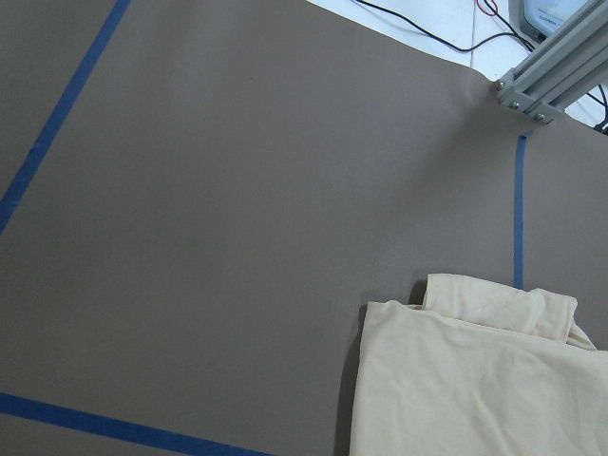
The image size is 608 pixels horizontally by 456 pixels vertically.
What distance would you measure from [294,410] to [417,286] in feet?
0.461

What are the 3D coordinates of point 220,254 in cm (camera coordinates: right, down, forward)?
(-6.0, 1.7, 31.8)

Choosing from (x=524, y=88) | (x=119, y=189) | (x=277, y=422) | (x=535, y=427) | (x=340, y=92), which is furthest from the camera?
(x=524, y=88)

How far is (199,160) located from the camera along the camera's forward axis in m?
0.339

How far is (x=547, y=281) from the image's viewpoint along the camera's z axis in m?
0.408

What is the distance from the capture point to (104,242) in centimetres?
29.6

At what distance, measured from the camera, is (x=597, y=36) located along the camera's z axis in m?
0.377

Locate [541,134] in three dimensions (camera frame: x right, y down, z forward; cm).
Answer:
(25.5, -10.3, 47.3)

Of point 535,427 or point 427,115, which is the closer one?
point 535,427

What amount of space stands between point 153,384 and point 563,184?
1.411 ft

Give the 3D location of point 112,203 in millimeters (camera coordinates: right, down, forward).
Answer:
(-133, -19, 307)

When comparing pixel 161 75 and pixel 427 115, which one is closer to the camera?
pixel 161 75

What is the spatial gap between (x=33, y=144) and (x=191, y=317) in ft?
0.531

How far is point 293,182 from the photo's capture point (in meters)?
0.358

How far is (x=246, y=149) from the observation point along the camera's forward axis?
0.355m

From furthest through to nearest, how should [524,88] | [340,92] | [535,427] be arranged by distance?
[524,88] → [340,92] → [535,427]

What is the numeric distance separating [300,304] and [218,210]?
0.093 metres

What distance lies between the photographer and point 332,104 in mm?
399

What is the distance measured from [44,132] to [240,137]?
0.140 metres

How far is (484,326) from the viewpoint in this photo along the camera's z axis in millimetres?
364

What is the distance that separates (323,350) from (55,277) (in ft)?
0.603

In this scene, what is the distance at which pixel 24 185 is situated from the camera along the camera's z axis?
0.961 feet
